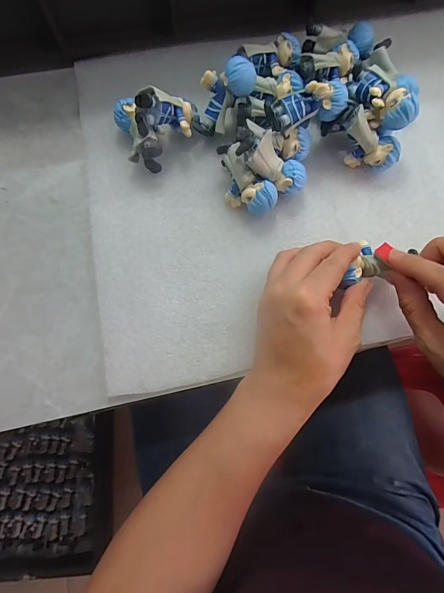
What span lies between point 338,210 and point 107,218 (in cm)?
19.3

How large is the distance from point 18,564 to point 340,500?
0.933 meters

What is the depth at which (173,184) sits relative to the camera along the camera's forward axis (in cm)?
29.2

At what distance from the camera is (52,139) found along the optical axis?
12.08 inches

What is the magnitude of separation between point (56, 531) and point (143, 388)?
2.833ft

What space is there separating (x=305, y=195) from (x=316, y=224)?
2.8cm

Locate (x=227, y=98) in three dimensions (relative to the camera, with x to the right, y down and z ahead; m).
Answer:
(0.005, -0.161, 0.275)

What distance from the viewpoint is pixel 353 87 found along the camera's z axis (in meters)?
0.276

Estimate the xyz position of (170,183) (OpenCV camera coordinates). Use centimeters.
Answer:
(-4.5, -9.8, 29.3)

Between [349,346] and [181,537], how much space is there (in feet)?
0.523

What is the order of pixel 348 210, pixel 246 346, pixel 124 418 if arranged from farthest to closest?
pixel 124 418, pixel 348 210, pixel 246 346

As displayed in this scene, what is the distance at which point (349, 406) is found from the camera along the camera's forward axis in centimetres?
43.2

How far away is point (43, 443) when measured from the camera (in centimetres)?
88.4

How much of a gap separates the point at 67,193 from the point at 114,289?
0.104m

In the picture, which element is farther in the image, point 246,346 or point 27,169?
point 27,169

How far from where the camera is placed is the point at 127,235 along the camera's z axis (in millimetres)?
273

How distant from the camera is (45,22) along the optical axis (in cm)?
28.7

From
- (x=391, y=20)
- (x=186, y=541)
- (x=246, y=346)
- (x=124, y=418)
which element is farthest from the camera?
(x=124, y=418)

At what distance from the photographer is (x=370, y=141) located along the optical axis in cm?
27.2

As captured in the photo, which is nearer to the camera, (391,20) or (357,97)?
(357,97)

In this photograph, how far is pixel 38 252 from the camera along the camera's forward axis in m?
0.276

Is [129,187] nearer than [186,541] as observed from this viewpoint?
No

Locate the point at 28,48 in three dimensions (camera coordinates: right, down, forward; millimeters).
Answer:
(-178, -229, 312)
